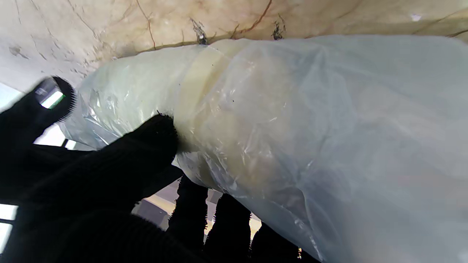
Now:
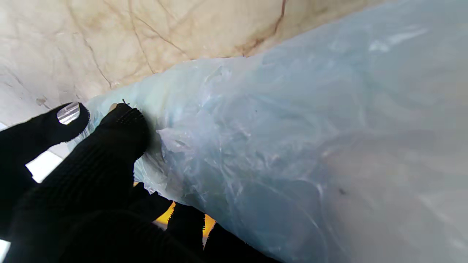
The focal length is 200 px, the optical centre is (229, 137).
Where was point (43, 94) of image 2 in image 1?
[15, 41]
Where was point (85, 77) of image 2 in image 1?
[61, 23]
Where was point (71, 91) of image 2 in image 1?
[48, 39]
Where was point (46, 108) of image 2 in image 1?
[24, 57]
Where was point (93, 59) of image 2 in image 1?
[67, 0]
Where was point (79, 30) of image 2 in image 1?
out of view
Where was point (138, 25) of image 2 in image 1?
out of view
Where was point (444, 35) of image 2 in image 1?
out of view
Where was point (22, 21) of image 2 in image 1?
out of view
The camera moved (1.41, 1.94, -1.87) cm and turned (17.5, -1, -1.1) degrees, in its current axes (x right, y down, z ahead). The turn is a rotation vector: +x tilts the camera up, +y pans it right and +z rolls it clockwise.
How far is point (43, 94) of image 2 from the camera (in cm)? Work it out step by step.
Match in image 1: (15, 41)
Lens distortion: too large to triangulate
Depth ~ 29.8 cm
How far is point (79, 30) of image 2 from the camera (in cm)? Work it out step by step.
Match in image 1: out of view, so can't triangulate
Depth ~ 16.3 cm
